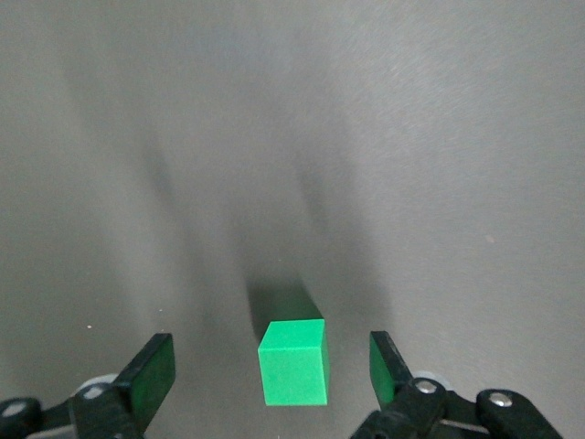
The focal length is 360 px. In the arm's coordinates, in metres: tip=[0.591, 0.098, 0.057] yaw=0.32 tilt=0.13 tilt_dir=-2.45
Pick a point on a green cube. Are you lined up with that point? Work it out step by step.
Green cube: at (293, 362)
Spot straight below the gripper: (291, 307)
Error right in the picture ≈ 0.005 m
Error up in the picture ≈ -0.019 m
Picture right, in the arm's axes = (cos(yaw), sin(yaw)) = (cos(0.32), sin(0.32)) = (0.949, 0.315)
Picture up, in the arm's axes = (-sin(yaw), cos(yaw)) = (-0.315, 0.949)
Move = error right × picture right + error up × picture up = 0.005 × (0.949, 0.315) + (-0.019) × (-0.315, 0.949) = (0.011, -0.016) m
Goal = tip + move = (0.591, 0.098) + (0.011, -0.016) = (0.602, 0.082) m
Length of the move = √(0.011² + (-0.016)²) = 0.019 m
Lined up (within 0.02 m)? 0.019 < 0.02, so yes
